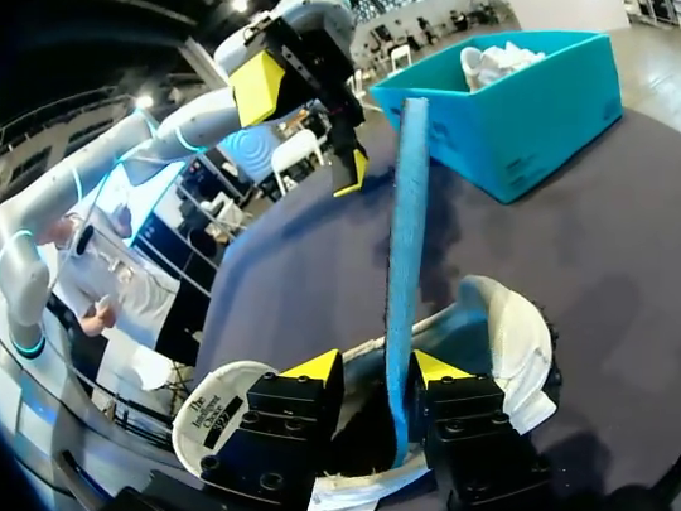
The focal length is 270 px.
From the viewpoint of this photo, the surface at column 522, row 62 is 0.255m away.
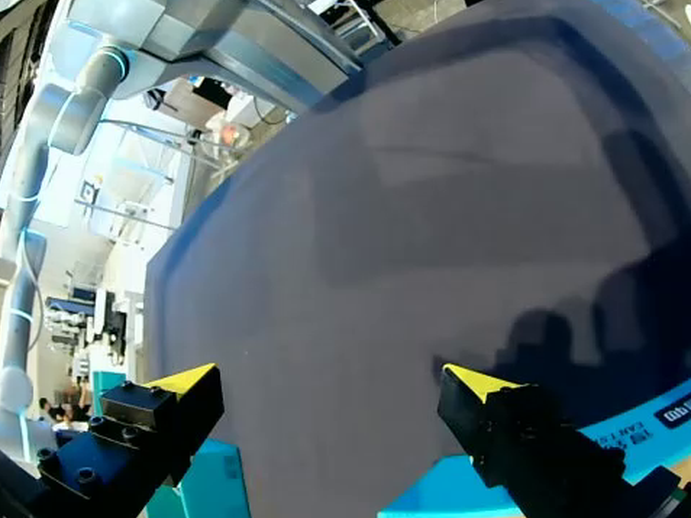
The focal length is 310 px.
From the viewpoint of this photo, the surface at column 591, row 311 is 0.230m away.
